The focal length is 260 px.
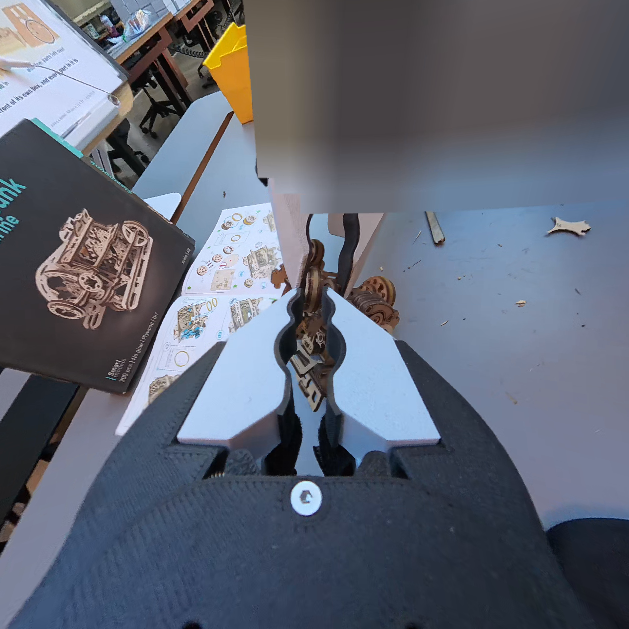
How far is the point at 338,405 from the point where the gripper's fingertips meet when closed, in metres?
0.090

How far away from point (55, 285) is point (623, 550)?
0.394m

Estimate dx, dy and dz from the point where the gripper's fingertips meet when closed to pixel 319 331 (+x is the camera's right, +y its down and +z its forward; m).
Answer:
(0.004, 0.024, 0.003)

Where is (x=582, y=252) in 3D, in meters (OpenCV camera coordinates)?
(0.208, -0.048, 0.204)

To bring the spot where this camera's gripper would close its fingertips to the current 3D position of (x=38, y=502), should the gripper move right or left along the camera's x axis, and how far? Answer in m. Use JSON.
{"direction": "left", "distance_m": 0.245}

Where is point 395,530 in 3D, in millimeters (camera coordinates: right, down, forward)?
(14, 38, 46)

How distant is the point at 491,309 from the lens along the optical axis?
20.4cm

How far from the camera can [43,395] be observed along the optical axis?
302 millimetres

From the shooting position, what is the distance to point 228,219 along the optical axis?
373 millimetres

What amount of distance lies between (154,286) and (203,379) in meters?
0.262

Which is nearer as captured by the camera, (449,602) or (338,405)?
(449,602)

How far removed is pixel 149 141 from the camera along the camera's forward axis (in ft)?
10.052

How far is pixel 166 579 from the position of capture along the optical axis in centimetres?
4.1

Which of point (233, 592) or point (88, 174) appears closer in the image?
point (233, 592)

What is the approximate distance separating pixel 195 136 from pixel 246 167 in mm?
250

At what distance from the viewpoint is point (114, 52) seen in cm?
182.5

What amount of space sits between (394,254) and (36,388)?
435 millimetres

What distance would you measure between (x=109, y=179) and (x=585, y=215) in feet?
1.446

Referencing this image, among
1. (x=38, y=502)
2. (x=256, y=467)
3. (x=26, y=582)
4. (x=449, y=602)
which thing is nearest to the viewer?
(x=449, y=602)

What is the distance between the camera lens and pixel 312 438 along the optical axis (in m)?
0.195

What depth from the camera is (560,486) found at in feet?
0.476

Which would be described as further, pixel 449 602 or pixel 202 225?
pixel 202 225

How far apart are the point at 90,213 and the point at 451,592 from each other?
344 mm

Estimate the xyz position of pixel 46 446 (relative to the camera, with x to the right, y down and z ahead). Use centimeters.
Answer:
(-26.9, 13.2, 26.4)

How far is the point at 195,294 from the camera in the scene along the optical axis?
312 millimetres

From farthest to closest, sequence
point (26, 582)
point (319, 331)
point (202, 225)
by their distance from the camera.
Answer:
point (202, 225), point (26, 582), point (319, 331)

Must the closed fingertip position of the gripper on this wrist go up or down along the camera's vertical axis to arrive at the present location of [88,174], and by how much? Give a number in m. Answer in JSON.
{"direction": "up", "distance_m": 0.121}
